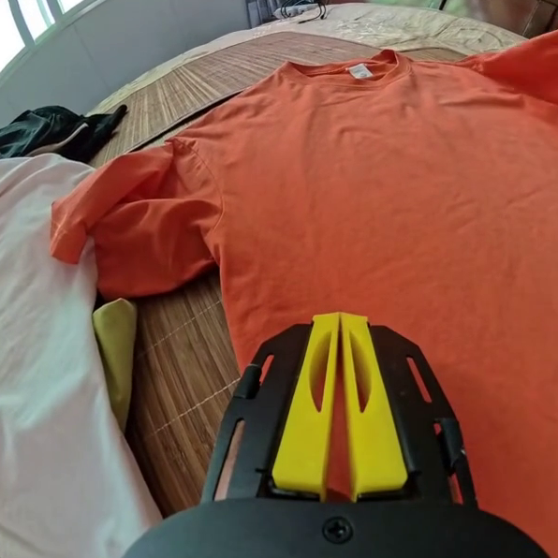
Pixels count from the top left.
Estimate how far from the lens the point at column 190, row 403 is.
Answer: roughly 0.173 meters
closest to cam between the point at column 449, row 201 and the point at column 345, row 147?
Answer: the point at column 449, row 201
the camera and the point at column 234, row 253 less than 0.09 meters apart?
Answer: nope
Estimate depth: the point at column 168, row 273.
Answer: roughly 0.219 meters
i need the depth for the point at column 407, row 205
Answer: roughly 0.206 meters
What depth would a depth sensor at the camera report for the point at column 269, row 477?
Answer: roughly 0.057 meters
